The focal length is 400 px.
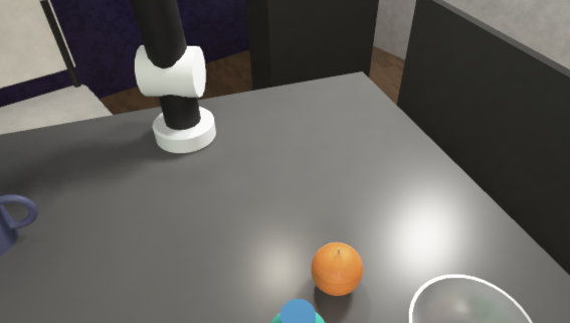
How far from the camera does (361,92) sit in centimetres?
82.8

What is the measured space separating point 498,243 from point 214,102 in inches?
22.00

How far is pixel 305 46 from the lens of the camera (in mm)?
1823

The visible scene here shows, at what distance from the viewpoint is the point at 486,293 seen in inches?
16.78

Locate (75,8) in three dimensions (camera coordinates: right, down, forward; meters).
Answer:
(-1.127, -0.829, 2.272)

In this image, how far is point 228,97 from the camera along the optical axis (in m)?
0.819

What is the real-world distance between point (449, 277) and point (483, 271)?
0.300ft

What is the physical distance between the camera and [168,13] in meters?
0.549

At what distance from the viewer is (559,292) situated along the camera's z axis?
1.521ft

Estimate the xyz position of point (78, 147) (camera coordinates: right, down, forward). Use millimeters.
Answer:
(-344, -24, 701)

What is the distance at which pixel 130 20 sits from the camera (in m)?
2.478

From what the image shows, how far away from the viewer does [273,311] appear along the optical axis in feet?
1.508

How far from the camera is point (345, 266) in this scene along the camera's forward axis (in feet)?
1.446

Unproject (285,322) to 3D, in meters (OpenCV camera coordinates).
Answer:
(0.000, 0.132, 0.331)
